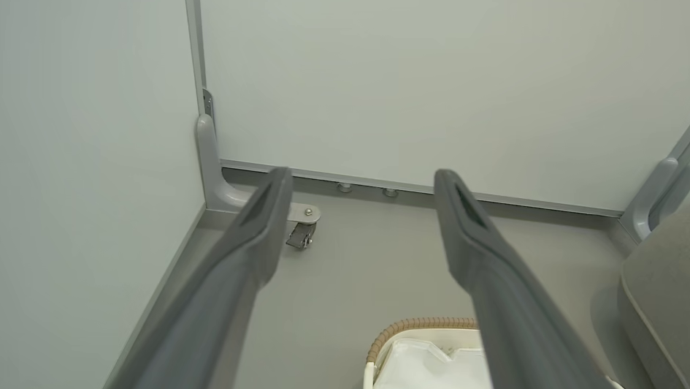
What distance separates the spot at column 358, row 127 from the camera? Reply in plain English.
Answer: The spot at column 358, row 127 has a depth from the camera of 70.3 centimetres.
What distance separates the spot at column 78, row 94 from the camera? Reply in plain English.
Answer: The spot at column 78, row 94 has a depth from the camera of 29.7 centimetres.
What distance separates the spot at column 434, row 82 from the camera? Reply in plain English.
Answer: The spot at column 434, row 82 has a depth from the camera of 63.8 centimetres.
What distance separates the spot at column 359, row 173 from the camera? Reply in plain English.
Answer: The spot at column 359, row 173 has a depth from the camera of 77.9 centimetres.
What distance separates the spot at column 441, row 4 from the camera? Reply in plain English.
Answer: The spot at column 441, row 4 has a depth from the camera of 54.9 centimetres.
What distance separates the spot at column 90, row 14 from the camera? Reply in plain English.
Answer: The spot at column 90, row 14 has a depth from the camera of 28.9 centimetres.
